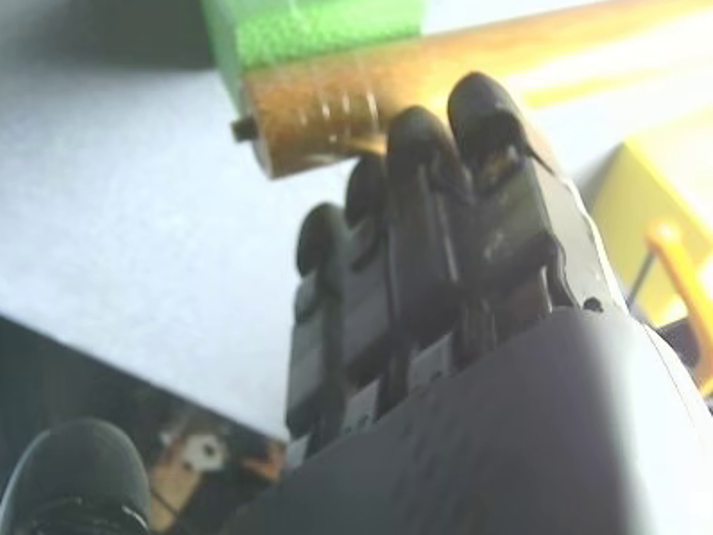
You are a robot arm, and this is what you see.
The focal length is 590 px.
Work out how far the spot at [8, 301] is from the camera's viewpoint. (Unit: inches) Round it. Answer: 12 in, roughly.
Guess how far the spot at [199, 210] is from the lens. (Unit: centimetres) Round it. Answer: That's 30 cm.
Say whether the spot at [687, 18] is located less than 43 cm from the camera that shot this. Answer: Yes
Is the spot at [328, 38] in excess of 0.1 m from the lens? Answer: Yes
